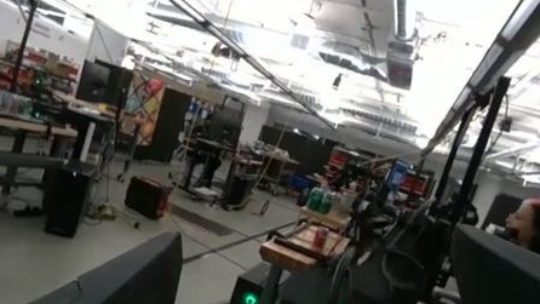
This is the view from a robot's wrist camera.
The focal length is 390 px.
How far off is the surface at (355, 139) from whoever took this picture? In m, please. Round it.
5.6 m
How far does the surface at (366, 33) sit from the surface at (207, 287)? In m, please. Round it.
3.6 m
Let me check the distance from the surface at (131, 24) to the surface at (168, 253). In m, please. Round it.
6.2 m
Say how far the surface at (355, 139) is from the surface at (520, 42). In m, please. Round it.
3.4 m
how far away is the surface at (520, 42) from the camera in this shot
In m, please. Round it.
2.3 m
Of the surface at (168, 253) and the surface at (207, 287), which one is farther from the camera?
the surface at (207, 287)
